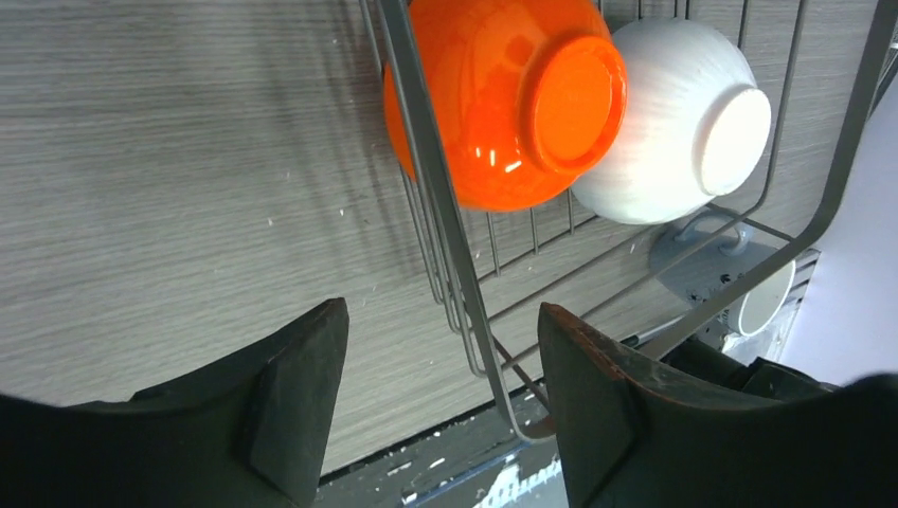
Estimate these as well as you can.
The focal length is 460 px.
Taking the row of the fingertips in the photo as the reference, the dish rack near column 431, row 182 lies above it.
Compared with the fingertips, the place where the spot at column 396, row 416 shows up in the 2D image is lower.
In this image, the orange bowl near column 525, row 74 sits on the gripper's right.
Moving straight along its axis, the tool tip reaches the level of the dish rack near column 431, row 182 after 1.4 centimetres.
